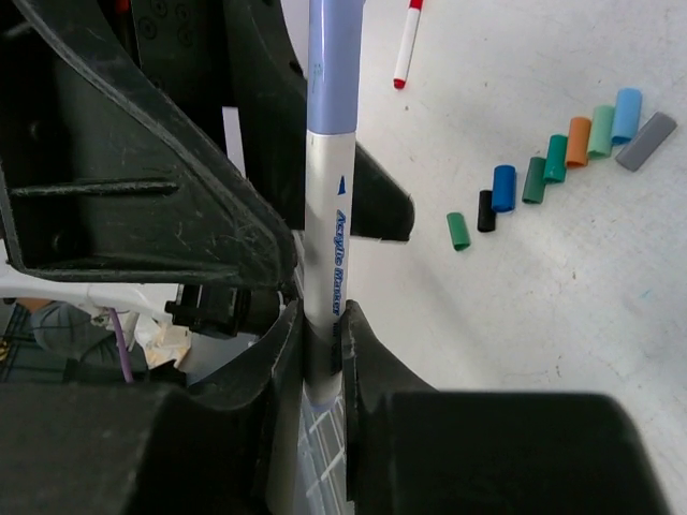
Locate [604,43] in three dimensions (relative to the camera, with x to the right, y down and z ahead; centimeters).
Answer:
(16.9, -14.3, 27.0)

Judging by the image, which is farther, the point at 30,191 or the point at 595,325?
the point at 595,325

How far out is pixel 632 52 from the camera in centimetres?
25.3

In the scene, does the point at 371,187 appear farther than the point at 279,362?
Yes

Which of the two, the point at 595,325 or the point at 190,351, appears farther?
the point at 190,351

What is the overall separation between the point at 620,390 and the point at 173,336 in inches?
34.55

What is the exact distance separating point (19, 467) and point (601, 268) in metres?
0.27

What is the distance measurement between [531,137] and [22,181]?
0.30 m

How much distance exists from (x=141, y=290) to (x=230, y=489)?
1.443ft

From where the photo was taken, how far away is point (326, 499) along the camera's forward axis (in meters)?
0.40

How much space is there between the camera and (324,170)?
0.346 ft

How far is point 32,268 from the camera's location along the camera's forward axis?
11.3 cm

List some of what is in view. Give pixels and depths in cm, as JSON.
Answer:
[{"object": "white pen", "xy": [327, 237], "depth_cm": 11.4}, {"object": "table", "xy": [558, 355], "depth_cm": 24.7}, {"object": "red-capped pen", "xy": [407, 44], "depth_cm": 46.3}]

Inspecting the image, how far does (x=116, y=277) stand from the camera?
0.352ft

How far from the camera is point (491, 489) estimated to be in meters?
0.03

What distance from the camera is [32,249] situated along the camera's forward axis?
4.46 inches

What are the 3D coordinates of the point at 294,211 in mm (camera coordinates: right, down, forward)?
(-20, -21, 167)

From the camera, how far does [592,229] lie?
9.77 inches
